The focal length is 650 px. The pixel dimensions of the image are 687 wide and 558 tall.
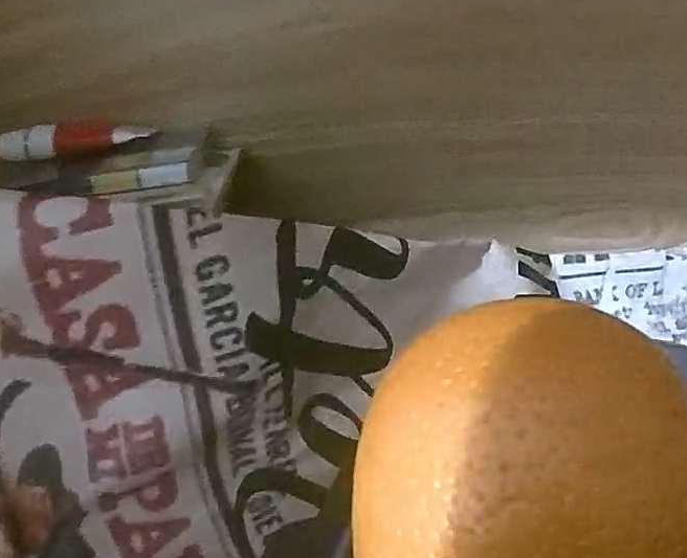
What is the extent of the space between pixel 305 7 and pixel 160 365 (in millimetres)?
174

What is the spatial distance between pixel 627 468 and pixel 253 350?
0.20m

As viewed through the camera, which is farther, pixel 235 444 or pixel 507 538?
pixel 235 444

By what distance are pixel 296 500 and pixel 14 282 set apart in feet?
0.50

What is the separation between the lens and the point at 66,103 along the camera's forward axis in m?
0.31

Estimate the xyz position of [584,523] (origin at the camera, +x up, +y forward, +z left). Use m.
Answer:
(-0.030, 0.071, -0.028)

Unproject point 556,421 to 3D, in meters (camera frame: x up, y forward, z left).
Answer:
(-0.018, 0.077, -0.027)

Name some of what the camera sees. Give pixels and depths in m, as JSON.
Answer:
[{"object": "red-white tube", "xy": [83, 137], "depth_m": 0.303}, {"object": "back wall", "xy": [534, 94], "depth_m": 0.317}]

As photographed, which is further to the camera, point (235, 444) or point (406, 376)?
point (235, 444)

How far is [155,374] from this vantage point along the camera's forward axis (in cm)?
24.7

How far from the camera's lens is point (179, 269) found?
23.4 cm

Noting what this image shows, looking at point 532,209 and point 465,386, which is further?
point 532,209

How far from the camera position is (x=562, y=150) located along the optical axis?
0.33 meters

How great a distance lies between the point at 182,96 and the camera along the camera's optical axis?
0.31 m

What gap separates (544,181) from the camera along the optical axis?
0.34m

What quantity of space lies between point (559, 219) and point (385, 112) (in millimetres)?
121

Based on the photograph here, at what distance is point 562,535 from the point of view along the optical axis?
71 mm

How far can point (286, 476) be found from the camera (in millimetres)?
290
